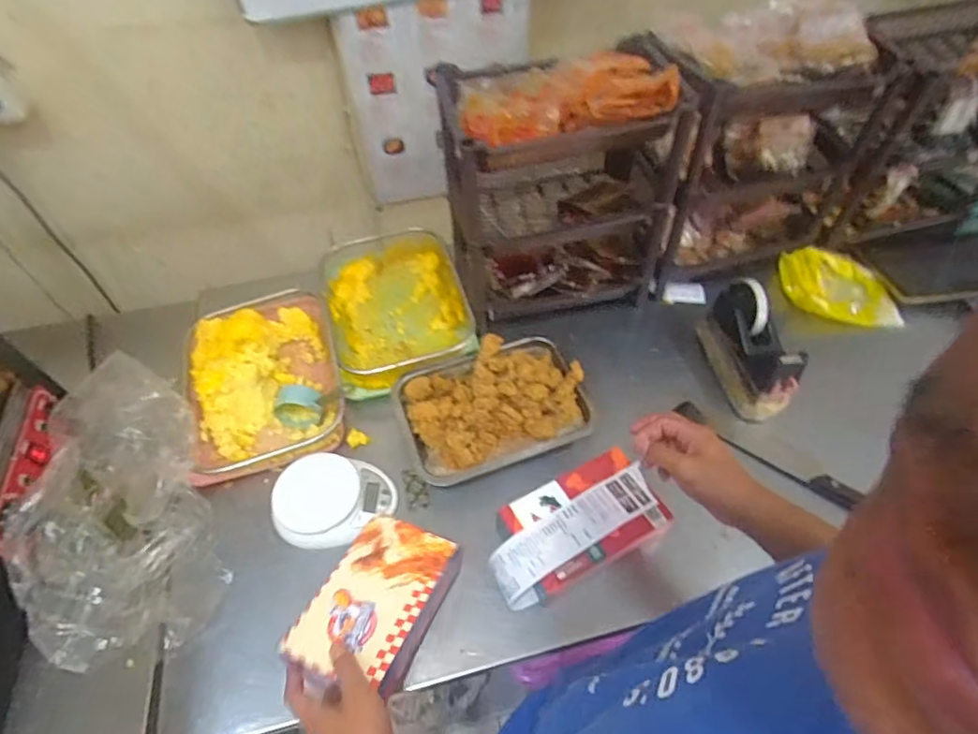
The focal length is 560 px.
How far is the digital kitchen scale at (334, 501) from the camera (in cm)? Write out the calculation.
Opposite edges: (270, 501), (398, 501)
Real size: about 16.5 cm
Apparent size = 398 - 270 = 128 px
Distance from the camera = focal length * real size / apparent size = 560 * 16.5 / 128 = 72.2 cm
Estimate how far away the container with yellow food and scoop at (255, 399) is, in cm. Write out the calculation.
Opposite edges: (264, 296), (264, 471)
Real size: about 25.8 cm
Apparent size = 471 - 296 = 175 px
Distance from the camera = focal length * real size / apparent size = 560 * 25.8 / 175 = 82.6 cm
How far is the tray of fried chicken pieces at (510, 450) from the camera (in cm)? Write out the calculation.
Opposite edges: (405, 441), (582, 380)
Real size: about 26.2 cm
Apparent size = sqrt((582 - 405)^2 + (441 - 380)^2) = 187 px
Distance from the camera = focal length * real size / apparent size = 560 * 26.2 / 187 = 78.5 cm
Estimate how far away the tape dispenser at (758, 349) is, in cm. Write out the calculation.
Opposite edges: (715, 298), (786, 408)
Real size: about 18.4 cm
Apparent size = sqrt((786 - 715)^2 + (408 - 298)^2) = 131 px
Distance from the camera = focal length * real size / apparent size = 560 * 18.4 / 131 = 78.7 cm
